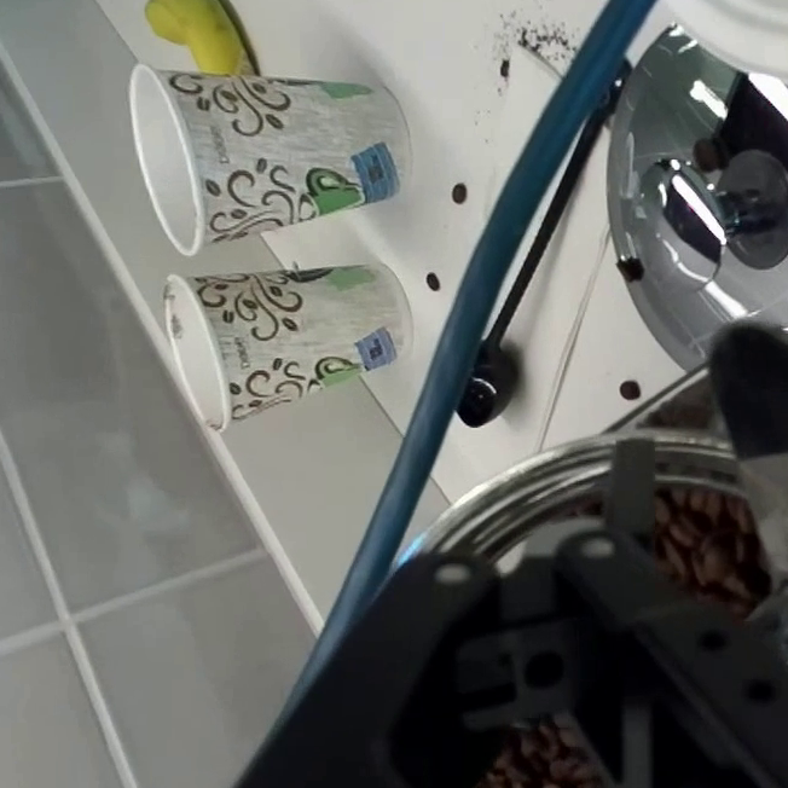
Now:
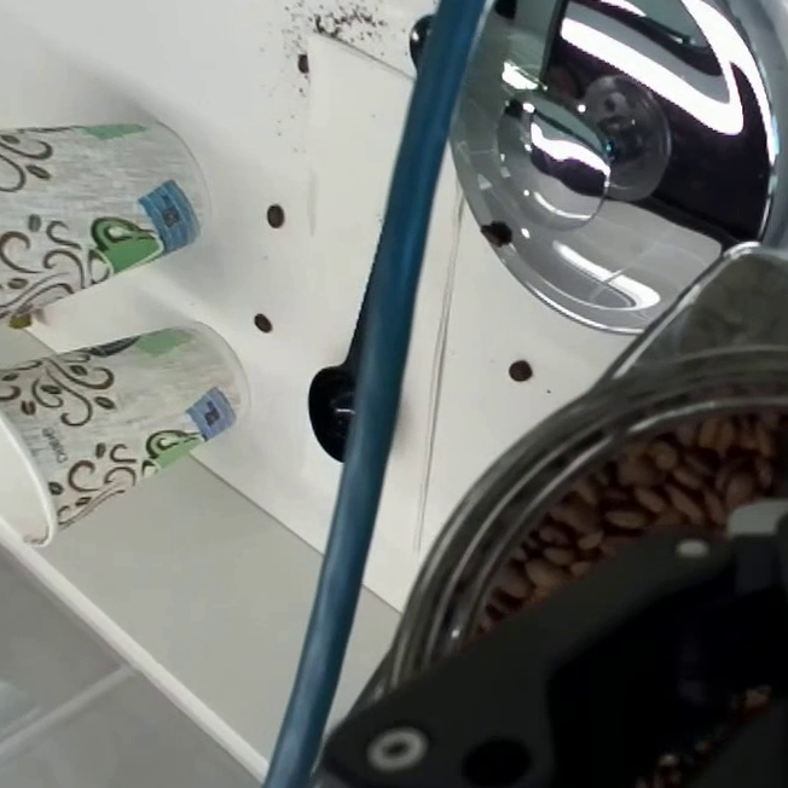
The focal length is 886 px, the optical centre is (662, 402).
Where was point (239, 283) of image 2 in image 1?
[422, 241]
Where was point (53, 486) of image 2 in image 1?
[233, 387]
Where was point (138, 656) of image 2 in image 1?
[270, 540]
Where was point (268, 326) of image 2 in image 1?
[437, 286]
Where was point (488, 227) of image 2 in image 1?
[624, 262]
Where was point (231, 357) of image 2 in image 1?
[403, 302]
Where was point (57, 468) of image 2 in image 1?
[239, 372]
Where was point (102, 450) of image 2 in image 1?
[278, 364]
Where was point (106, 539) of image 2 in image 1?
[273, 434]
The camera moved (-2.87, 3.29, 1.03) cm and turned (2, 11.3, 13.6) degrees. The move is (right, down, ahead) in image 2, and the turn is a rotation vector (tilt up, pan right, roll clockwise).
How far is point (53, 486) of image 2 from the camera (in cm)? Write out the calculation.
In image 1: (233, 387)
Lens distortion: small
Without the rotation = (233, 387) rotated by (-2, -11.3, -13.6) degrees = (5, 555)
Disparity in y = 555 - 486 = 69 px
Pixels from centre = 555 - 402 = 153 px
Depth = (focal length · move down - pixels from centre · move ahead) / disparity = (886 · 3.29 - 153 · 1.03) / 69 = (2914.94 - 157.59) / 69 = 2757.35 / 69 = 40.0 cm
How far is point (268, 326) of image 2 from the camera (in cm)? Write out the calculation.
In image 1: (437, 286)
Lens distortion: small
Without the rotation = (437, 286) rotated by (-2, -11.3, -13.6) degrees = (222, 391)
Disparity in y = 391 - 326 = 65 px
Pixels from centre = 391 - 402 = -11 px
Depth = (focal length · move down - pixels from centre · move ahead) / disparity = (886 · 3.29 - (-11) · 1.03) / 65 = (2914.94 - (-11.33)) / 65 = 2926.27 / 65 = 45.0 cm
